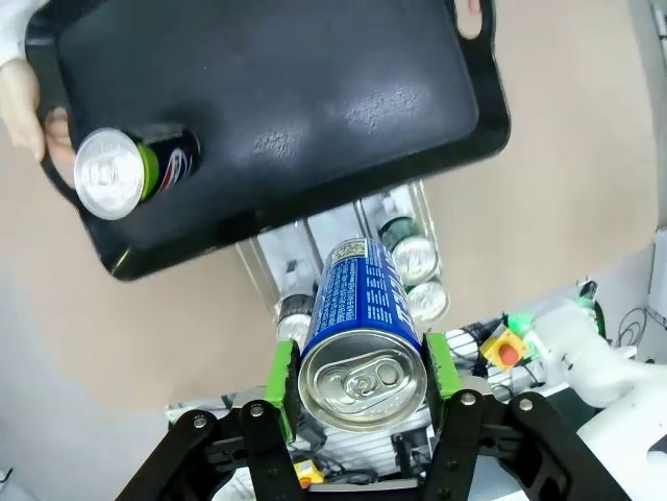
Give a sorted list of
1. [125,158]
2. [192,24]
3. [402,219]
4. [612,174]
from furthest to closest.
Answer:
[612,174], [402,219], [192,24], [125,158]

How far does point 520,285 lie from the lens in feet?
1.81

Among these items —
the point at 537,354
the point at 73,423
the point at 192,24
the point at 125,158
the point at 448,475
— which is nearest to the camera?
the point at 448,475

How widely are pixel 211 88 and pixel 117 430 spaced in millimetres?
2387

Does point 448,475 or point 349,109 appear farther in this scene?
point 349,109

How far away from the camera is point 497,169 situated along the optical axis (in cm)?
48.6

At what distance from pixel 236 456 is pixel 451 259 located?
0.48 m

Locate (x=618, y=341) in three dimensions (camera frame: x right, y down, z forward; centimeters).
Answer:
(161.7, 49.2, 167.1)

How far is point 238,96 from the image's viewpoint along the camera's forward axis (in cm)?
28.7

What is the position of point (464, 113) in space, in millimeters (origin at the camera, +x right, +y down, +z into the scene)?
(112, -121, 295)

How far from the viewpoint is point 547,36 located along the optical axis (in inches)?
16.29

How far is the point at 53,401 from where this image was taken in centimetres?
184.4

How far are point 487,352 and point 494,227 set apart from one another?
0.31m

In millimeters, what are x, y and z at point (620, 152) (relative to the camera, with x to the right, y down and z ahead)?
(470, -166, 475)

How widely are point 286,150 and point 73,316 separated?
53.0cm

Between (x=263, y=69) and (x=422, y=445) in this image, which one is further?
(x=422, y=445)

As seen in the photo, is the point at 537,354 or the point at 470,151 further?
the point at 537,354

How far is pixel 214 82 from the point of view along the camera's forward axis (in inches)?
11.12

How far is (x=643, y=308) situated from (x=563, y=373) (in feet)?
5.39

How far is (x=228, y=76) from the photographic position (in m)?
0.28

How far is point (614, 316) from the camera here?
1614 mm

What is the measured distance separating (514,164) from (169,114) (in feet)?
1.45

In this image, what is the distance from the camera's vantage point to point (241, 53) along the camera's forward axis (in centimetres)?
27.4
